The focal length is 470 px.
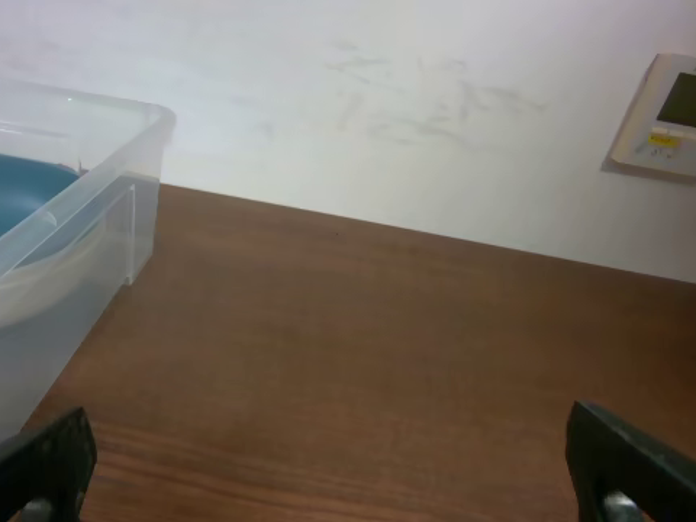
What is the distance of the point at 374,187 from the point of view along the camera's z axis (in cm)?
61.5

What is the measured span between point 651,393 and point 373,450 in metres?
0.278

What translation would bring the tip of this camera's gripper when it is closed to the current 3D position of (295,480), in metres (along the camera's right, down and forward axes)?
(-0.025, 0.095, 0.181)

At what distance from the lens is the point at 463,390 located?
0.377m

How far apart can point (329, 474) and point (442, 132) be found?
43.3cm

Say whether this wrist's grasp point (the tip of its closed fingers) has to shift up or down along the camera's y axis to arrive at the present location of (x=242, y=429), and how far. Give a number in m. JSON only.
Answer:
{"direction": "down", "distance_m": 0.074}

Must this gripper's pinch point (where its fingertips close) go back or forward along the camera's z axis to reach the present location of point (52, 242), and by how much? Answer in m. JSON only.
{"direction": "forward", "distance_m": 0.142}

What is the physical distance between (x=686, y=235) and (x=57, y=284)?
2.357ft

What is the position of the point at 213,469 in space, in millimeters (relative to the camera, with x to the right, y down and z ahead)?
(-78, 121, 269)

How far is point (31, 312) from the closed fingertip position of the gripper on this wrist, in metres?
0.215

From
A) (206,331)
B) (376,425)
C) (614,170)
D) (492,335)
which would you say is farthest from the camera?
(614,170)

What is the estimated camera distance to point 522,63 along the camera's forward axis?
542 millimetres

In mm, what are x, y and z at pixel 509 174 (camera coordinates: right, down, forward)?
(202, -109, 604)

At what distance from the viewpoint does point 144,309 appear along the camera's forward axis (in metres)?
0.379

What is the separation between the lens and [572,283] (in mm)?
593

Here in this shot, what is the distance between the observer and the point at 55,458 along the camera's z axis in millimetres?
80

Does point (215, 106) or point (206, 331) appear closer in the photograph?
point (206, 331)

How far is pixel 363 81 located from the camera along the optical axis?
1.826 feet

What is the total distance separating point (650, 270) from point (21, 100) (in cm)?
76.6

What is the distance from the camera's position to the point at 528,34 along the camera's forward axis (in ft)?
1.731

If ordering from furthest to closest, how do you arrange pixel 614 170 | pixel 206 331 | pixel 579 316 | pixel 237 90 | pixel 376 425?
pixel 614 170, pixel 237 90, pixel 579 316, pixel 206 331, pixel 376 425

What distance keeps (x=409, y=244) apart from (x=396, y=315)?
165 millimetres

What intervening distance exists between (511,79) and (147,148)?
414 millimetres

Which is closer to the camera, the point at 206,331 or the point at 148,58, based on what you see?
the point at 206,331

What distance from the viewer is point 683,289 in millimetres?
653

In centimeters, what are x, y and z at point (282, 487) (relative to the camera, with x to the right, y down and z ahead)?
(-3.8, 13.1, 26.9)

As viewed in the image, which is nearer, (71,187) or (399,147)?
(71,187)
